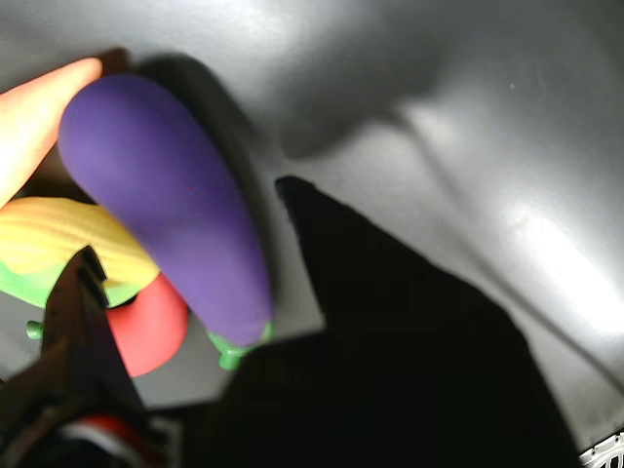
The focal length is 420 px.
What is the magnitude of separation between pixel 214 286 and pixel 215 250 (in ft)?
0.05

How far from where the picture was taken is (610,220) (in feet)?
0.41

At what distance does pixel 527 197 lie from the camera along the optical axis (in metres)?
0.13

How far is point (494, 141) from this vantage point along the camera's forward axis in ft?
0.40

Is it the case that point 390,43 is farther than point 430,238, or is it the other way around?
point 430,238

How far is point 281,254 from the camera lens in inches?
6.57

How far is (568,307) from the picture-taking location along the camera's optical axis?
0.16 metres

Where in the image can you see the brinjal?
[166, 195]

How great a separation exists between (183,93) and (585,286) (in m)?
0.18

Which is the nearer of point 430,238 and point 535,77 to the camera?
point 535,77

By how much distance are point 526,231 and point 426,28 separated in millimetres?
82

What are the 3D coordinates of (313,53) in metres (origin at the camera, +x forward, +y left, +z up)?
(0.117, -0.003, 0.055)

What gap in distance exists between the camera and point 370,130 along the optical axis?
128mm

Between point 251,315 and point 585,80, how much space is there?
14.7cm

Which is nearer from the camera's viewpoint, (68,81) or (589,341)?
(68,81)

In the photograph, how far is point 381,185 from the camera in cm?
14.0

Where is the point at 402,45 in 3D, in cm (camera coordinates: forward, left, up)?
(11.0, -2.9, 5.6)

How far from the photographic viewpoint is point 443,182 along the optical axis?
13.4 centimetres
